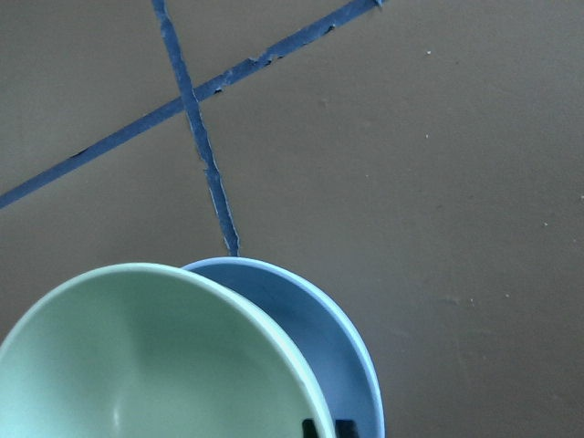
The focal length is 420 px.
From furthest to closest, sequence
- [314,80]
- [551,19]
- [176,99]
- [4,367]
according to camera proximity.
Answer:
[176,99]
[314,80]
[551,19]
[4,367]

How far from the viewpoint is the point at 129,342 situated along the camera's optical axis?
0.190 m

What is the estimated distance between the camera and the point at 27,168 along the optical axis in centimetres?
31.5

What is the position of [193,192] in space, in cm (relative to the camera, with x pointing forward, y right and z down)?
(26.2, -6.2, -1.6)

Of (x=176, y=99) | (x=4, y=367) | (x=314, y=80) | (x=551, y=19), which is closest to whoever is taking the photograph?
(x=4, y=367)

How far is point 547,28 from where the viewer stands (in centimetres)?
19.8

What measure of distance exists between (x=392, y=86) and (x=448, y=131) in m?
0.038

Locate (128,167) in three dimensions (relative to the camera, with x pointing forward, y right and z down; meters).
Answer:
(0.281, -0.110, -0.033)

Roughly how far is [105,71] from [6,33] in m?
0.112

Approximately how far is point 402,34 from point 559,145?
0.312 feet

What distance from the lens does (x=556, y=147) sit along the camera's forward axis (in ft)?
0.640

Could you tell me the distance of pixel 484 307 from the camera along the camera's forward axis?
0.665 feet

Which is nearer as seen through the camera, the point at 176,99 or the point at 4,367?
the point at 4,367

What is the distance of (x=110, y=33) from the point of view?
0.293 meters

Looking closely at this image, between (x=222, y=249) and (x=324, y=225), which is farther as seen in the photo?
(x=222, y=249)

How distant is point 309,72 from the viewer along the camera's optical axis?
239 mm

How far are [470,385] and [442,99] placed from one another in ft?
0.464

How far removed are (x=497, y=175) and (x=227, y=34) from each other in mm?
176

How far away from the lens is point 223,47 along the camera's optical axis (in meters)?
0.260

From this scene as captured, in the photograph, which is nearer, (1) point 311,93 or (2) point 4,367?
(2) point 4,367

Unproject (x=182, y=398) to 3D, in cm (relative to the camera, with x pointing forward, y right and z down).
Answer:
(19.2, -5.0, 8.2)

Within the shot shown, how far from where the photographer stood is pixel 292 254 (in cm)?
23.8

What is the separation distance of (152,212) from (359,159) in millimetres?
137
